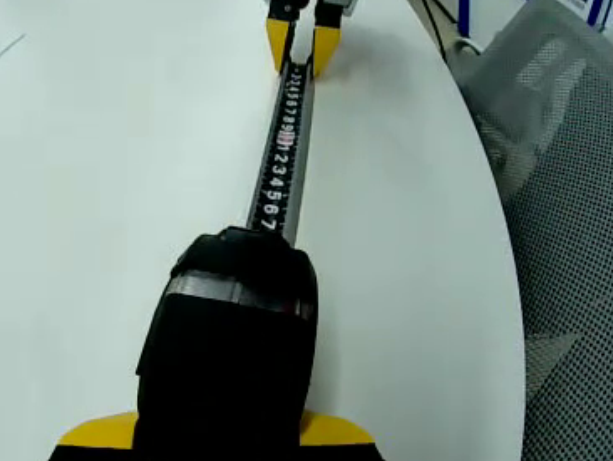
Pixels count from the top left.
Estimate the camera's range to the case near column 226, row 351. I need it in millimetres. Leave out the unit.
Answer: 76
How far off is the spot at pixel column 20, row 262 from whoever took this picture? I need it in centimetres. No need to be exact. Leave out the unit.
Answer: 16
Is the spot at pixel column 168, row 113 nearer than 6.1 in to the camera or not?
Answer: No
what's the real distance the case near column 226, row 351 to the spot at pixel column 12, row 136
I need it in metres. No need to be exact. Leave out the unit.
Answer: 0.29
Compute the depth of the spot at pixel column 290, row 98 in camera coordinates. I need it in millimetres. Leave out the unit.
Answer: 262
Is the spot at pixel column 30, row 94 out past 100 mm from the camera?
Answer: Yes
